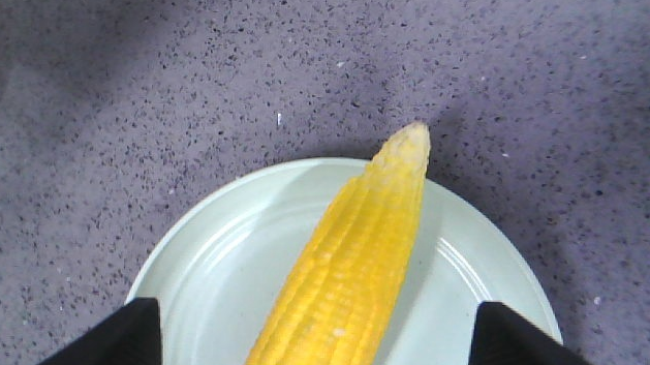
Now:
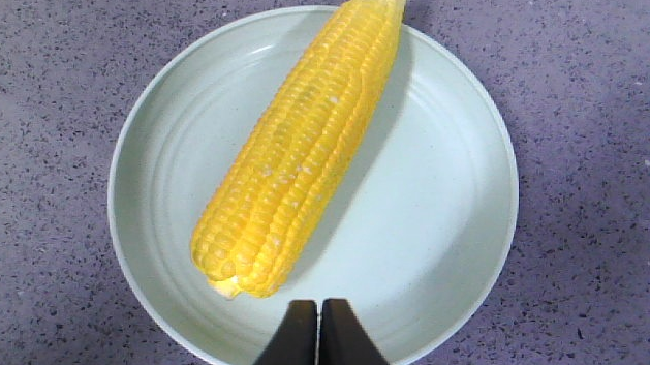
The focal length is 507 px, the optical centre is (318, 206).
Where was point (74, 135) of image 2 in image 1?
[81, 301]
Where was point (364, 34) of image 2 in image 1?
[372, 240]
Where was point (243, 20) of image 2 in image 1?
[239, 181]
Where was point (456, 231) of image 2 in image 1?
out of view
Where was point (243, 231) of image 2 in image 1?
out of view
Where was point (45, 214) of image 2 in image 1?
out of view
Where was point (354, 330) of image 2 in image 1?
on the gripper
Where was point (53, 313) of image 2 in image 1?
out of view
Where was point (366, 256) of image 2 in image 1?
out of view
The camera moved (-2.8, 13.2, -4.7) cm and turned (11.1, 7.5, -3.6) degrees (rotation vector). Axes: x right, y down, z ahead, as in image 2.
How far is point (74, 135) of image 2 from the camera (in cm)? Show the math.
Same point in image 1: (81, 301)
Lens distortion: small
With the camera's turn undone = (81, 301) rotated by (-11.1, -7.5, 3.6) degrees = (-33, 400)
Parallax in y = 400 - 135 = 265 px
Pixels from centre = 400 - 206 = 194 px
Depth = (focal length × move down - pixels from centre × move ahead) / parallax = (507 × 13.2 - 194 × (-4.7)) / 265 = (6692.4 - (-911.8)) / 265 = 7604.2 / 265 = 28.7 cm
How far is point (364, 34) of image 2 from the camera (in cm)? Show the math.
Same point in image 1: (372, 240)
Lens distortion: small
With the camera's turn undone = (372, 240) rotated by (-11.1, -7.5, 3.6) degrees = (300, 342)
Parallax in y = 342 - 34 = 308 px
Pixels from centre = 342 - 206 = 136 px
Depth = (focal length × move down - pixels from centre × move ahead) / parallax = (507 × 13.2 - 136 × (-4.7)) / 308 = (6692.4 - (-639.2)) / 308 = 7331.6 / 308 = 23.8 cm
